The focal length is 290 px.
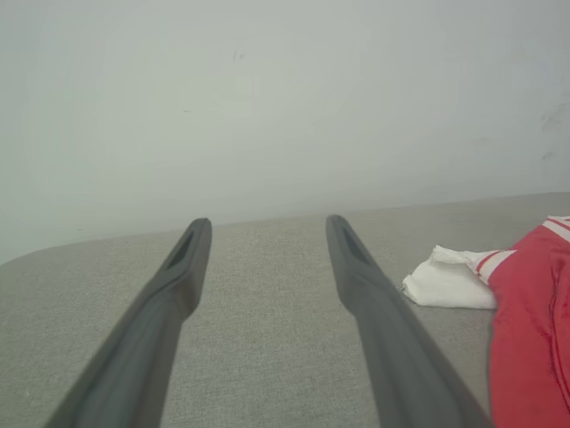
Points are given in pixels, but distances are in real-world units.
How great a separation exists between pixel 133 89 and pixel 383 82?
466mm

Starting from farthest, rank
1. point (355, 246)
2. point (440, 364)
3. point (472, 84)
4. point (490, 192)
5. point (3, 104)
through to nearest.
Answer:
point (490, 192)
point (472, 84)
point (3, 104)
point (355, 246)
point (440, 364)

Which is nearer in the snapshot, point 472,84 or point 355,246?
point 355,246

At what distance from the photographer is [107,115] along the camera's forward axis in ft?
1.675

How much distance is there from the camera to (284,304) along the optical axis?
291 millimetres

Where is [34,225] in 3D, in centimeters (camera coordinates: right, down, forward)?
(-51.5, 2.4, 58.2)

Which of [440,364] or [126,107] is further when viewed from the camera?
[126,107]

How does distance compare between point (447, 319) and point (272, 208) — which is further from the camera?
point (272, 208)

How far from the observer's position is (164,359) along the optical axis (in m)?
0.067

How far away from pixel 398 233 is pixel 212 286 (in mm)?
257

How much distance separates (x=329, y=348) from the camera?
246 mm

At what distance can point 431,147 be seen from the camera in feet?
2.087

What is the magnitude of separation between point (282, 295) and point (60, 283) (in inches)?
10.66

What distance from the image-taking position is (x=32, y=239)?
59.4 centimetres

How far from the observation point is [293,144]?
58.4 cm

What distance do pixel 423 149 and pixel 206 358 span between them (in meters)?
0.599

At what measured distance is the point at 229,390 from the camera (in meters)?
0.218

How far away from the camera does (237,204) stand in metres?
0.622

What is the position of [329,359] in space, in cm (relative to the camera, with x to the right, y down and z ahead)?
(3.6, 11.7, 23.7)

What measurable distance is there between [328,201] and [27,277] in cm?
52.9

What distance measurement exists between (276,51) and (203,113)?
6.81 inches

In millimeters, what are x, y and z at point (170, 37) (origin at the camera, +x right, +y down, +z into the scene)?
(-193, -298, 474)

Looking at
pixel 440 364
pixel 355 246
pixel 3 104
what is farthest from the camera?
pixel 3 104
